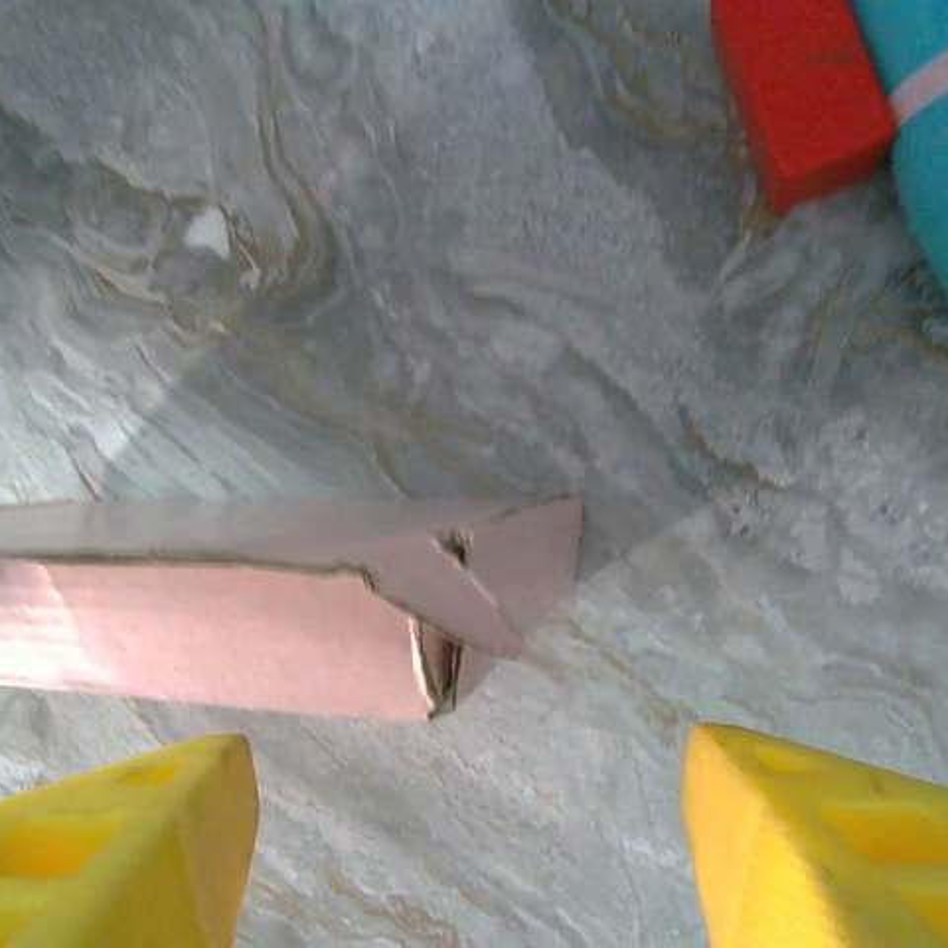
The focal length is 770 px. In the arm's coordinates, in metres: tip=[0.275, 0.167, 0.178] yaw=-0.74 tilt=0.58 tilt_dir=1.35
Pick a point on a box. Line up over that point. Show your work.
Box: pixel (350, 611)
Spot straight below the gripper: (623, 608)
Offset right in the picture ≈ -0.022 m
Offset up in the picture ≈ 0.017 m
Picture right, in the arm's axes = (cos(yaw), sin(yaw)) = (cos(-0.74), sin(-0.74)) = (0.738, -0.674)
Picture up, in the arm's axes = (-sin(yaw), cos(yaw)) = (0.674, 0.738)
Move = offset right · picture right + offset up · picture up = -0.022 · (0.738, -0.674) + 0.017 · (0.674, 0.738) = (-0.005, 0.027) m
New position = tip + move = (0.275, 0.167) + (-0.005, 0.027) = (0.270, 0.194) m
Length of the move = √((-0.005)² + 0.027²) = 0.027 m
Lined up to begin with (within 0.02 m)? 0.027 ≥ 0.02, so no
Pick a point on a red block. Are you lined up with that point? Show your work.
Red block: pixel (802, 79)
Spot straight below the gripper: (623, 608)
Offset right in the picture ≈ 0.056 m
Offset up in the picture ≈ 0.145 m
Picture right, in the arm's axes = (cos(yaw), sin(yaw)) = (cos(-0.74), sin(-0.74)) = (0.738, -0.674)
Picture up, in the arm's axes = (-sin(yaw), cos(yaw)) = (0.674, 0.738)
Move = offset right · picture right + offset up · picture up = 0.056 · (0.738, -0.674) + 0.145 · (0.674, 0.738) = (0.139, 0.069) m
New position = tip + move = (0.275, 0.167) + (0.139, 0.069) = (0.414, 0.236) m
Length of the move = √(0.139² + 0.069²) = 0.155 m
Lined up (within 0.02 m)? 0.155 ≥ 0.02, so no
